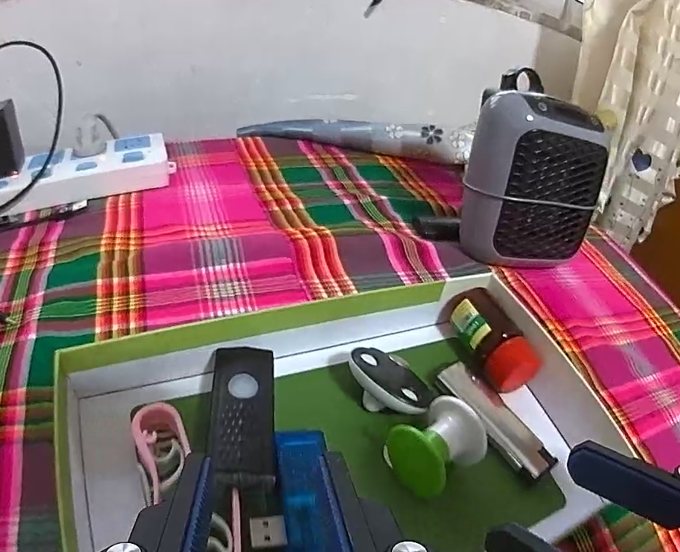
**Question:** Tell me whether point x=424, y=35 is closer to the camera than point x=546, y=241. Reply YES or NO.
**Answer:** NO

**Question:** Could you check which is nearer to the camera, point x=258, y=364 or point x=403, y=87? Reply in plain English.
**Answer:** Between point x=258, y=364 and point x=403, y=87, the one more in the foreground is point x=258, y=364.

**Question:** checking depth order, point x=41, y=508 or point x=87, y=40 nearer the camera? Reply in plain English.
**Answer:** Comparing how far point x=41, y=508 and point x=87, y=40 are from the camera, the nearer is point x=41, y=508.

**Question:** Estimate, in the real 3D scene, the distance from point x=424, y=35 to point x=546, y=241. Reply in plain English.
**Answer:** The estimated distance from point x=546, y=241 to point x=424, y=35 is 43.8 centimetres.

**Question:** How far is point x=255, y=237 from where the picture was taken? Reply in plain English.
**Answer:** Along the camera's viewing axis, point x=255, y=237 is 31.1 centimetres out.

